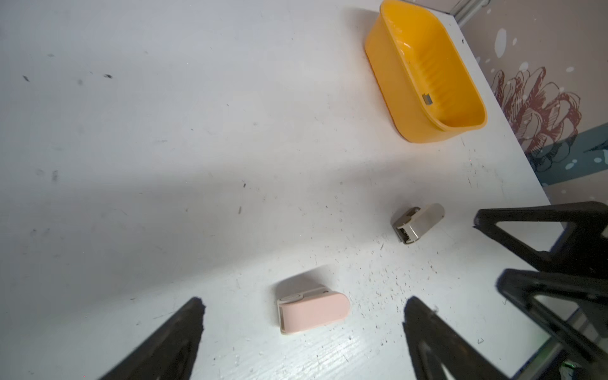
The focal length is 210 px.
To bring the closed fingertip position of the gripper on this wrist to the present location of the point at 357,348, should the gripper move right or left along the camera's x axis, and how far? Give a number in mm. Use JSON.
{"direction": "right", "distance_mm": 60}

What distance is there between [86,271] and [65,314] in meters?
0.03

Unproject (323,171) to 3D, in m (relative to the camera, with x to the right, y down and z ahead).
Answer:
(0.028, -0.018, 0.289)

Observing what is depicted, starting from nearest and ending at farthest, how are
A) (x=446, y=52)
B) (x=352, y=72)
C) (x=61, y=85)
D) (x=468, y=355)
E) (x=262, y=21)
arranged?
1. (x=468, y=355)
2. (x=61, y=85)
3. (x=262, y=21)
4. (x=352, y=72)
5. (x=446, y=52)

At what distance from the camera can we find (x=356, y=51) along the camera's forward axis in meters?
0.40

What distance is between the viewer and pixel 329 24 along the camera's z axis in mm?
393

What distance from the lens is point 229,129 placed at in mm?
259

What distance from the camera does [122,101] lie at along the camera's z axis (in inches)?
8.86

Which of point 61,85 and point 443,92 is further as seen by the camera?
point 443,92

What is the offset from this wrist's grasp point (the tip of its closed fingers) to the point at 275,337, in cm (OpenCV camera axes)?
(-2.6, 8.9, 11.5)

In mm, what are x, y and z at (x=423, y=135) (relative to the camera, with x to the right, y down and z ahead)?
(193, -75, 341)

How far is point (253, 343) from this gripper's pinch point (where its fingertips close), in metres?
0.15

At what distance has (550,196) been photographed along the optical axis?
0.53 m

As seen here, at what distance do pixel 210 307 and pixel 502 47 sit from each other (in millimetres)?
847

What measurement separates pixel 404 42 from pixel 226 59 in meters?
0.38

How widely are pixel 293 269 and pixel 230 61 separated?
0.26m

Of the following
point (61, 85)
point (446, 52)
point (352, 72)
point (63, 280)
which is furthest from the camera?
point (446, 52)

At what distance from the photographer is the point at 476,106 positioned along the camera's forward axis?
1.234 feet

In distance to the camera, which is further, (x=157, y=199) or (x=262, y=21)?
(x=262, y=21)

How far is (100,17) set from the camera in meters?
0.24

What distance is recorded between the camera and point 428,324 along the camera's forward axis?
7.7cm

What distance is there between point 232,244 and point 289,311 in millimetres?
83

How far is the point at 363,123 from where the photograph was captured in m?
0.34

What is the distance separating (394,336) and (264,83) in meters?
0.34

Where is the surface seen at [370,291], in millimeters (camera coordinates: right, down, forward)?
(83, 121, 260)

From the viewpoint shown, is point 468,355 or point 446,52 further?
point 446,52

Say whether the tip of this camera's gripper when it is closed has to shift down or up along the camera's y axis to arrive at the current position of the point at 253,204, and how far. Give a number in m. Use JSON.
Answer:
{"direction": "up", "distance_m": 0.030}
